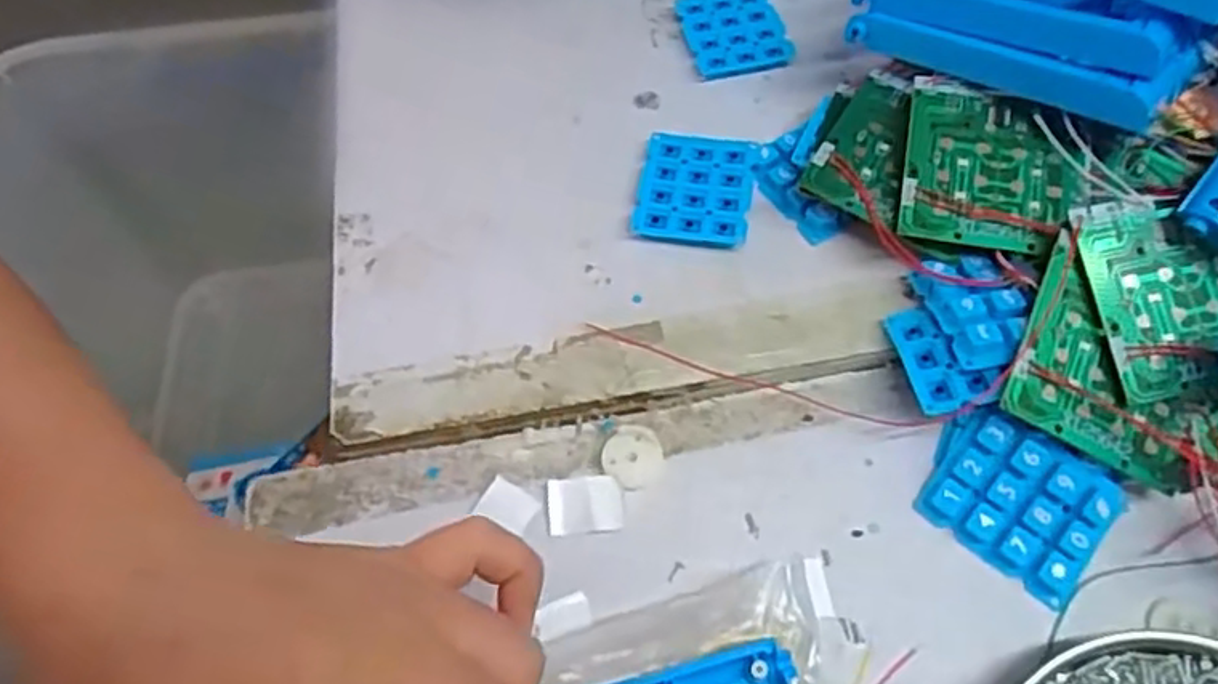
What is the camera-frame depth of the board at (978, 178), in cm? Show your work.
Opposite edges: (903, 157), (1080, 185)
True span across the view ≈ 7.3 cm
Span in pixels = √((1080 − 903)² + (185 − 157)²) = 179 px
Focal length ≈ 910 px
Distance from the camera = focal length × true span ÷ span in pixels = 910 × 7.3 ÷ 179 = 37.1 cm
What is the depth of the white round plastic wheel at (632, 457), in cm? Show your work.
Opposite edges: (631, 424), (631, 491)
True span across the view ≈ 2.6 cm
Span in pixels = 491 − 424 = 67 px
Distance from the camera = focal length × true span ÷ span in pixels = 910 × 2.6 ÷ 67 = 35.3 cm
